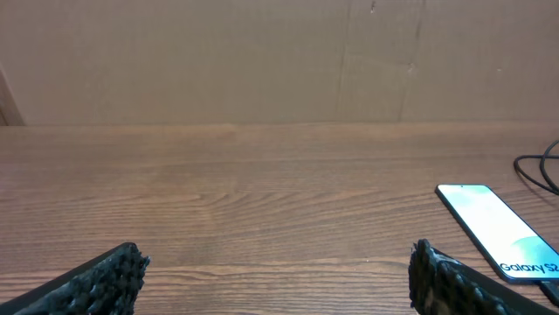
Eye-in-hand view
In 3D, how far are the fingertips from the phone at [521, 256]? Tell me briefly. The phone at [521, 256] sits 13.2 in from the gripper's fingertips.
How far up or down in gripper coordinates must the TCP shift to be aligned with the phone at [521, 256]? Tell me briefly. Shift 6.0 in down.
